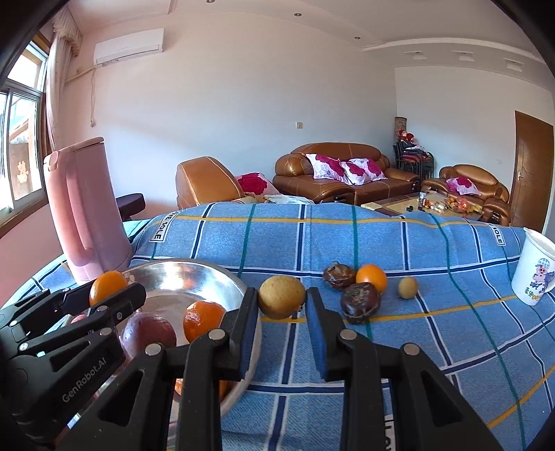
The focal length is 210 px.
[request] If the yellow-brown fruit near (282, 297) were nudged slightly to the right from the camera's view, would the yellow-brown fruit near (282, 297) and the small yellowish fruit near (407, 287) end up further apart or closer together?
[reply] closer together
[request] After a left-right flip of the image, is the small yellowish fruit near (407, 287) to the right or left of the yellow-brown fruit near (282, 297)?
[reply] left
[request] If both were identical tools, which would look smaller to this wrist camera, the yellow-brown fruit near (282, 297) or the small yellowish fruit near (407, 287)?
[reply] the small yellowish fruit
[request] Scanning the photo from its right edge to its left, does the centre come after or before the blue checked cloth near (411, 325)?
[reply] after
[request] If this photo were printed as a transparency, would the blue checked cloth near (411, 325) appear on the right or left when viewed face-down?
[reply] left
